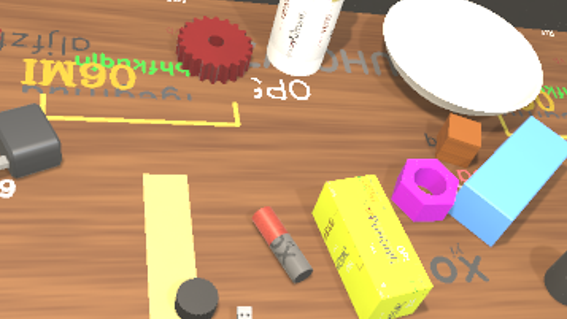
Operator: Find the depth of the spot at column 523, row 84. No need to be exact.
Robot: 0.56 metres.
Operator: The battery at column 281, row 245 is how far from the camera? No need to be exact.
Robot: 0.42 metres.
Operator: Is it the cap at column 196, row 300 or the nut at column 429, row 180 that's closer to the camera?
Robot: The cap.
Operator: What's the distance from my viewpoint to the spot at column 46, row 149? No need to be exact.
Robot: 0.42 metres.
